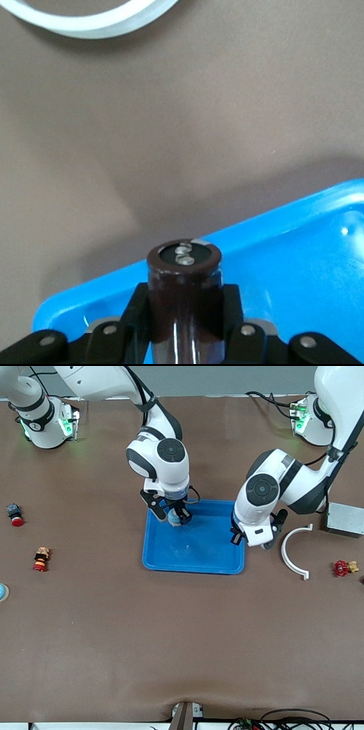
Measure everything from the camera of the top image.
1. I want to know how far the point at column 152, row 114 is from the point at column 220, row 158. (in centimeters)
It comes to 5.2 centimeters.
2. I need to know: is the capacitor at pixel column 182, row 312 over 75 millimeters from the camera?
Yes
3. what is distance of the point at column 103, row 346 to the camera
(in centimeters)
Around 11.0 centimeters.
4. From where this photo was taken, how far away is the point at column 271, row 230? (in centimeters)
Somewhere near 18.7 centimeters.
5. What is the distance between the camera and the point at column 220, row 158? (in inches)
Depth: 8.6 inches.
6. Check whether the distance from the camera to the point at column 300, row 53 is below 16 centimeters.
No
